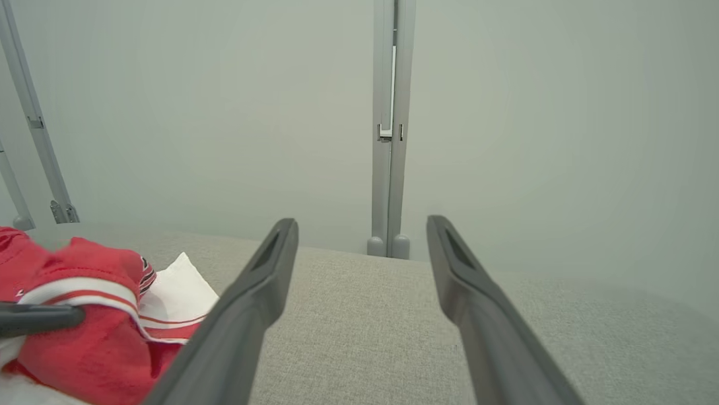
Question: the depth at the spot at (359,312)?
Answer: Around 33.3cm

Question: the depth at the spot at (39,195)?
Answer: Around 87.2cm

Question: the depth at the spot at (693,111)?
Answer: Around 54.8cm

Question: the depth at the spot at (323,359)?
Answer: Around 27.5cm

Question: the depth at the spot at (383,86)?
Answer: Around 63.6cm

